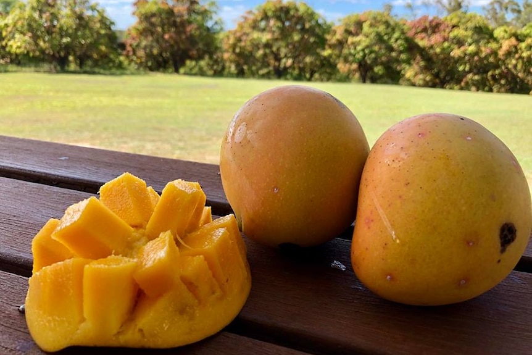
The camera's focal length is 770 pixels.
Q1. The whole mango located at (292,165): how wide?
A1. 8.5 centimeters

Q2. I'd like the distance from the camera to the whole mango located at (292,165).
A2. 45.2 centimeters

